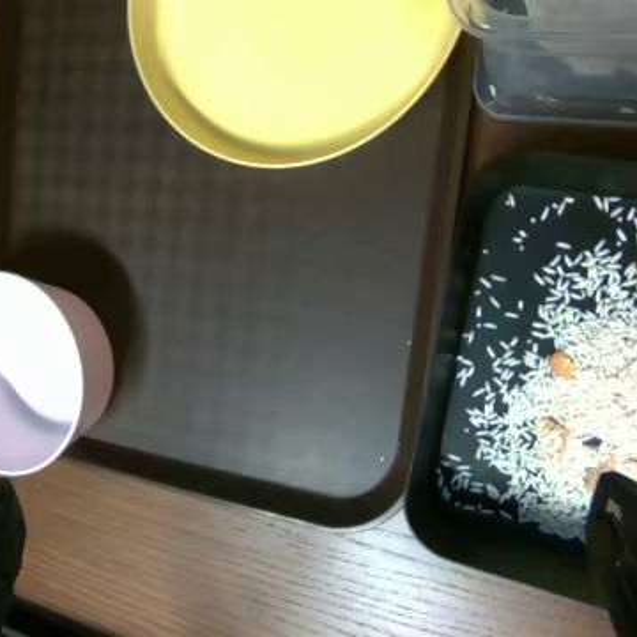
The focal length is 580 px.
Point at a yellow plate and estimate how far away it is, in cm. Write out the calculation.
Position in the image: (282, 78)
Edges: (145, 84), (429, 84)
Size in the image = 429 - 145 = 284 px
Actual size ≈ 15.4 cm
Distance = focal length * actual size / size in the image = 580 * 15.4 / 284 = 31.5 cm
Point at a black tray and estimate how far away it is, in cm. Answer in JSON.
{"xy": [253, 273], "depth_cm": 32.4}
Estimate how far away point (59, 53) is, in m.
0.357
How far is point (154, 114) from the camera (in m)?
0.338
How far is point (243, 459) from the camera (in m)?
0.333
